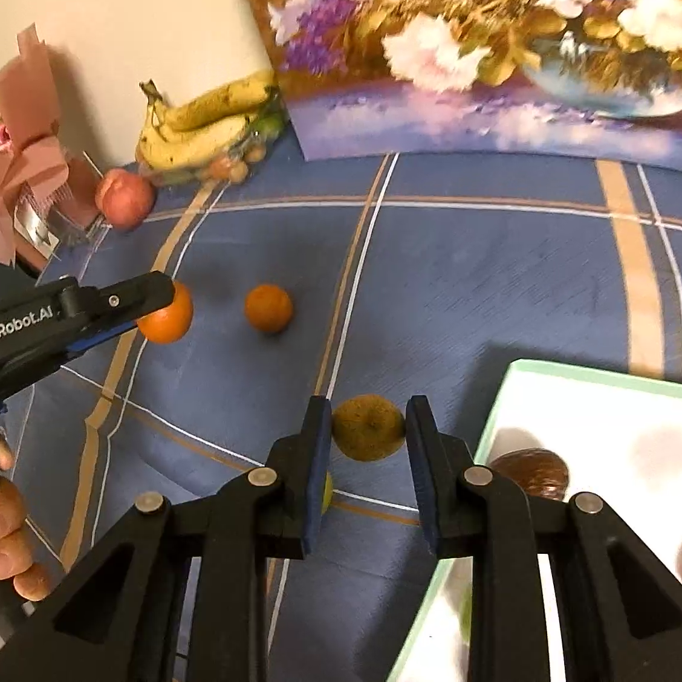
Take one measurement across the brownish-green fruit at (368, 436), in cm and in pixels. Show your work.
Physical size: about 2.3 cm
Opposite edges: (368, 393), (368, 462)
Size in the image = 462 - 393 = 69 px
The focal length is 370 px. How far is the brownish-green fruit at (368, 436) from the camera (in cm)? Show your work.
Distance from the camera = focal length * physical size / size in the image = 370 * 2.3 / 69 = 12.3 cm
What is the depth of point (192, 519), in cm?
6.6
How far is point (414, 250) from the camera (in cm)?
26.9
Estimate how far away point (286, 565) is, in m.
0.188
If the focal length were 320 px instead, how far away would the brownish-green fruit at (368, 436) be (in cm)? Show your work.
Distance from the camera = focal length * physical size / size in the image = 320 * 2.3 / 69 = 10.7 cm
